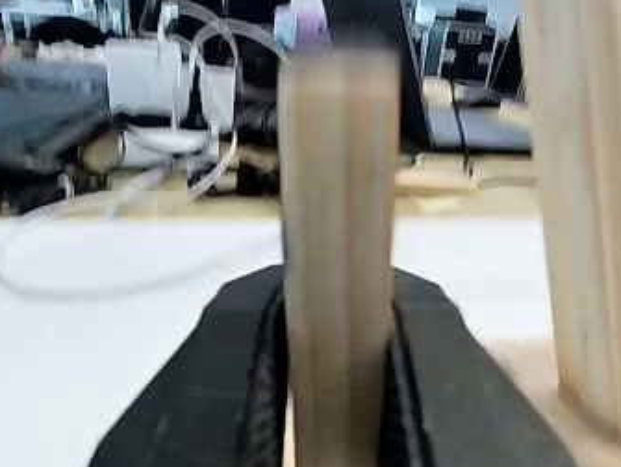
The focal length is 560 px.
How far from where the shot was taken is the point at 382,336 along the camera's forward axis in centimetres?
7.1

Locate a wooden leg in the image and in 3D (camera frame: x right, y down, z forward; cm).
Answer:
(342, 175), at (0.4, -0.7, 6.7)

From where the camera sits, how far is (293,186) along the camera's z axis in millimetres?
67

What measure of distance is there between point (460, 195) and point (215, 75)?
0.276 m

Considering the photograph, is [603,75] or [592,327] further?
[592,327]

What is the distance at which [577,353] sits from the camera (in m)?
0.180

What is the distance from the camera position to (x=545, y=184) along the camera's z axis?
171 mm

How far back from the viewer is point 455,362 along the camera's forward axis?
0.218ft

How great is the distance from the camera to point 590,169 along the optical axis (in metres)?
0.149

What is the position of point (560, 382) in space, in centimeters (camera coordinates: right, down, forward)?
(8.9, 5.3, 19.3)

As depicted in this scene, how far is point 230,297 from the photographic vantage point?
0.267ft

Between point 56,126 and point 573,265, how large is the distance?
514 millimetres

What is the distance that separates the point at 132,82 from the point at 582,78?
53.5cm

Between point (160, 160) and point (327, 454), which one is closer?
point (327, 454)

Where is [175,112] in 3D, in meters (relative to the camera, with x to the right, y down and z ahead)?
(-0.139, -0.125, 0.596)

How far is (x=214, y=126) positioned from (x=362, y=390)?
1.804 feet

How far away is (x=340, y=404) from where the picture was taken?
74mm
